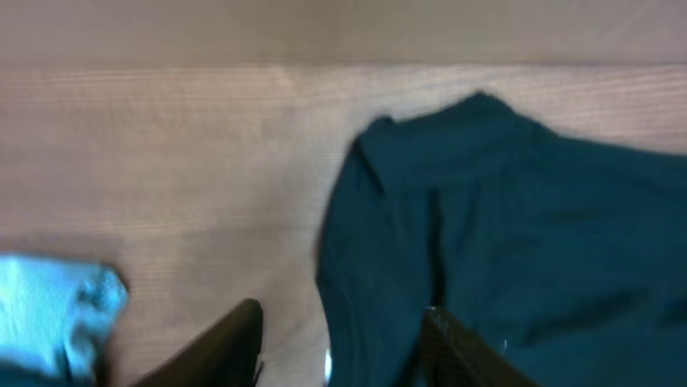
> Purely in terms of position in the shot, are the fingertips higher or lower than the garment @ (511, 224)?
lower
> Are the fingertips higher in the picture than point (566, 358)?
yes
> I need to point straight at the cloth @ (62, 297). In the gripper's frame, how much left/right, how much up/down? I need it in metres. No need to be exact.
0.23 m to the left, 0.12 m down
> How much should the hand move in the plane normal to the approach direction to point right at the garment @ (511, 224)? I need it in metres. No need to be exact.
0.15 m to the right, 0.09 m down
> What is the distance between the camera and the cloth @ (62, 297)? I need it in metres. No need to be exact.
0.28 m
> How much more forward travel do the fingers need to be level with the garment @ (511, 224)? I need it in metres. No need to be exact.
0.20 m
